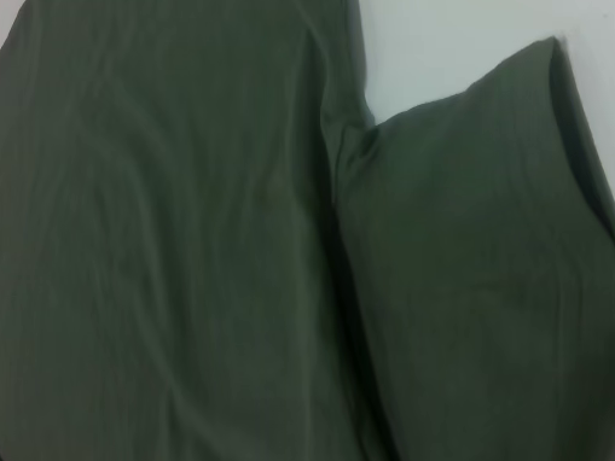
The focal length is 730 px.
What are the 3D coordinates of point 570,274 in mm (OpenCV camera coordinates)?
(74, 12, 205)

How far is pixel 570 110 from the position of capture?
0.215 metres

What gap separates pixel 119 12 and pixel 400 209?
1.107 ft

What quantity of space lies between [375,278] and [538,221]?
0.061 m

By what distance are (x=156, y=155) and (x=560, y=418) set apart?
28.4cm

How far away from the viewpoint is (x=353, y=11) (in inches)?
11.92

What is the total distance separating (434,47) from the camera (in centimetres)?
26.1

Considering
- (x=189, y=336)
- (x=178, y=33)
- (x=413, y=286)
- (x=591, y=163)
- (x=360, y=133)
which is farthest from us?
(x=178, y=33)

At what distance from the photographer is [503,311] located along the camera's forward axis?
0.217 metres

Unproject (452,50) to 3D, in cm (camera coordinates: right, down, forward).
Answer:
(5.0, -6.3, 25.4)

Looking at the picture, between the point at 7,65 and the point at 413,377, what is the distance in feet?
2.029

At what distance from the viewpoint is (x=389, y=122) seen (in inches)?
10.57

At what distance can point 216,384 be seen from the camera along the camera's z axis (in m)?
0.323

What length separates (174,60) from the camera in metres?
0.425

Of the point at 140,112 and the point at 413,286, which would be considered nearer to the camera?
the point at 413,286

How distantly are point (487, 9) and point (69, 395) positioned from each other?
0.341 metres

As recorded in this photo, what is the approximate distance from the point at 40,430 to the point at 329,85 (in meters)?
0.317

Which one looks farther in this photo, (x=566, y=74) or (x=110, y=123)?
(x=110, y=123)

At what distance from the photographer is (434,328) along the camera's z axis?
0.232 metres

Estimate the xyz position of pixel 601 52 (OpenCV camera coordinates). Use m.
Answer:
(0.084, -0.051, 0.209)

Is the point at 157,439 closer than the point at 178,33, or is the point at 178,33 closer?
the point at 157,439

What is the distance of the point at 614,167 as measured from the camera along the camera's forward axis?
201 mm

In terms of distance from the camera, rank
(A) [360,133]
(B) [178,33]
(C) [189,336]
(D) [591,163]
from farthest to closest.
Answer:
(B) [178,33] → (C) [189,336] → (A) [360,133] → (D) [591,163]
